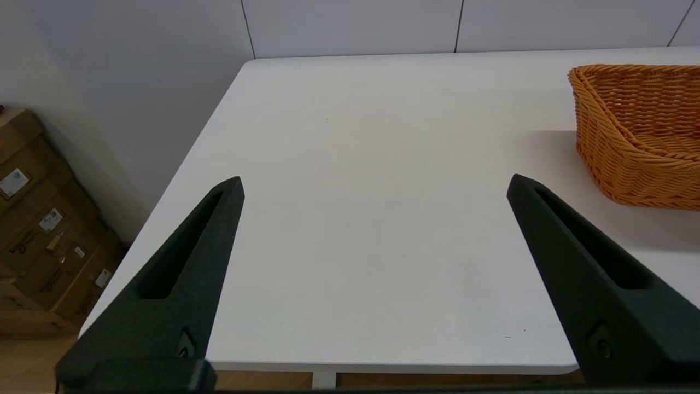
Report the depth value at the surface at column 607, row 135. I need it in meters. 0.339 m or so.
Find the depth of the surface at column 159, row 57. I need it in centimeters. The depth is 71.5 cm.
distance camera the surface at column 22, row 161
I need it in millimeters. Close to 813 mm.
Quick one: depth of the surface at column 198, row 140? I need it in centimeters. Estimated at 50.0 cm.
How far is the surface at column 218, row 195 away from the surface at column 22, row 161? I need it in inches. roughly 40.3 in
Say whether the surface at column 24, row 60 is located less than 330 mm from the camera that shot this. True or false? false
